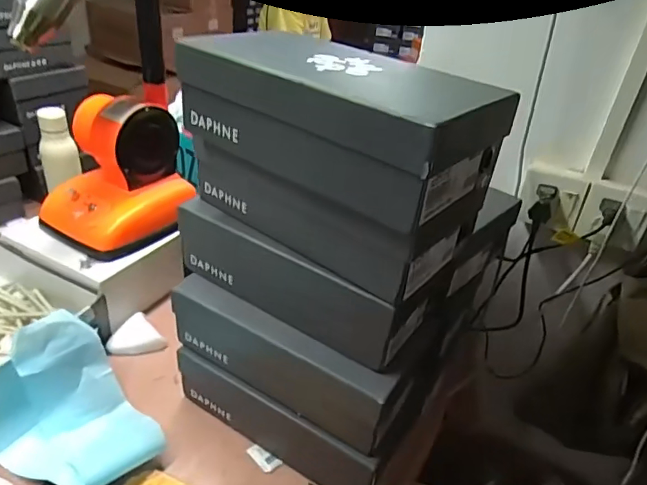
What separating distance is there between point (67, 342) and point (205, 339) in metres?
0.188

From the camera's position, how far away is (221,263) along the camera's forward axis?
0.607 metres

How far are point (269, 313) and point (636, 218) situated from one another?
0.521 metres

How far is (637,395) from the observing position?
75.0 centimetres

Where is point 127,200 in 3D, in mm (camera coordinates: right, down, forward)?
(-314, -67, 786)

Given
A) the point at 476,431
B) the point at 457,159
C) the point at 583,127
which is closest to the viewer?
the point at 457,159

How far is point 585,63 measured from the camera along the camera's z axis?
0.641 m

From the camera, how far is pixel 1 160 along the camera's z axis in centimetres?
97.6

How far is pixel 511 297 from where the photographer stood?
0.793 m

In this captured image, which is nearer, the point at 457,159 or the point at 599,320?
the point at 457,159

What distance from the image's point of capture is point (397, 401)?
56.5cm

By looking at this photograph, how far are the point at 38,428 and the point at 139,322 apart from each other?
0.642 ft

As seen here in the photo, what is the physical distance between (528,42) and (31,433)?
0.806 metres

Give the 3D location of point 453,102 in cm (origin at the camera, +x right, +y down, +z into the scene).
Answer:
(10.3, -11.1, 38.6)

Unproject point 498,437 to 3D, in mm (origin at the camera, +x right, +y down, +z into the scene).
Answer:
(339, 379, 944)

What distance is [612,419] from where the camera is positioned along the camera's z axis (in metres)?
0.791

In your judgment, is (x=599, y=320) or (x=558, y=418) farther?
(x=558, y=418)

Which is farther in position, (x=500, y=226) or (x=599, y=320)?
(x=599, y=320)

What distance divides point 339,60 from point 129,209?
1.523ft

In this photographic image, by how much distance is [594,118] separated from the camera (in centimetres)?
66.8

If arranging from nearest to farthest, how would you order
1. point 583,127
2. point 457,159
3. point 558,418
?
point 457,159, point 583,127, point 558,418

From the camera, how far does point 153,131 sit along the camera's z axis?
79.1 centimetres

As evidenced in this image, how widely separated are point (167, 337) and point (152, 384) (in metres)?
0.072
